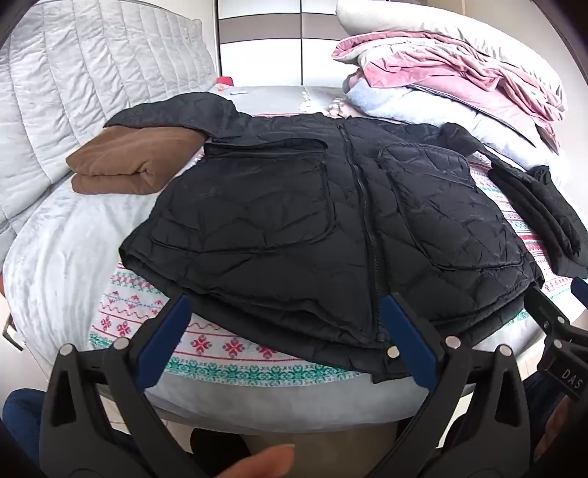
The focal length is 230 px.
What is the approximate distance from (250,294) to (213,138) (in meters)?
0.359

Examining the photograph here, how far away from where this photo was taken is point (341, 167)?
1.037 ft

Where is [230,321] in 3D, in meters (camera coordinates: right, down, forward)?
(-0.047, 0.071, 0.171)

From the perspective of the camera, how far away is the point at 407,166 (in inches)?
12.71

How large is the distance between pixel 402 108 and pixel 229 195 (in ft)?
1.838

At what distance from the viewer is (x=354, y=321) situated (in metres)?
0.155

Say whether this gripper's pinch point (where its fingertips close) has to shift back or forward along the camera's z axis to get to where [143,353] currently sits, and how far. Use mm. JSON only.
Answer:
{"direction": "back", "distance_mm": 71}

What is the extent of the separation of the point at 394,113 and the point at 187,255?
24.80 inches

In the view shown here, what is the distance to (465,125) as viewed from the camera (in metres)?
0.436

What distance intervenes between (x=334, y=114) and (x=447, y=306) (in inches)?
26.77

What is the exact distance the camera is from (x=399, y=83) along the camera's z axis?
1.505 ft

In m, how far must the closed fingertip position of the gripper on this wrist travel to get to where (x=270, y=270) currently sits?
0.058

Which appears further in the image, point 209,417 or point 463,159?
point 463,159

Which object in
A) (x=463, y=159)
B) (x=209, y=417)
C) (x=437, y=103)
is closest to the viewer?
(x=209, y=417)

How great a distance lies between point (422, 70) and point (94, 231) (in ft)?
2.626

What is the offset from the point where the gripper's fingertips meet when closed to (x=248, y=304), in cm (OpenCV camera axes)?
(-3.1, 2.1, 4.1)

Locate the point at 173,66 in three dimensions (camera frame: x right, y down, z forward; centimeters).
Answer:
(-54.2, -79.1, 74.3)

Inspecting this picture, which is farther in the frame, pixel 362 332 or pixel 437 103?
pixel 437 103

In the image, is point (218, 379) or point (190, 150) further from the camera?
point (190, 150)

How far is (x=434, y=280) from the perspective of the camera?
16.9cm

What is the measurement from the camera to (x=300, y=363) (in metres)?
0.156

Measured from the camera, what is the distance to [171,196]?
0.263 m

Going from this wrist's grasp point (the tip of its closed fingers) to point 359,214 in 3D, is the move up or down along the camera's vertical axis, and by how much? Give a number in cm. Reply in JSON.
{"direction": "up", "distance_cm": 5.7}

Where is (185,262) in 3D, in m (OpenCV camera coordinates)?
(-0.097, 0.026, 0.198)

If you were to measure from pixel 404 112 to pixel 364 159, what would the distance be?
1.084 feet

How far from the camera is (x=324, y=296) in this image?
16.9cm

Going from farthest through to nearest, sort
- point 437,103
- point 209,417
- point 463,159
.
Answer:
1. point 437,103
2. point 463,159
3. point 209,417
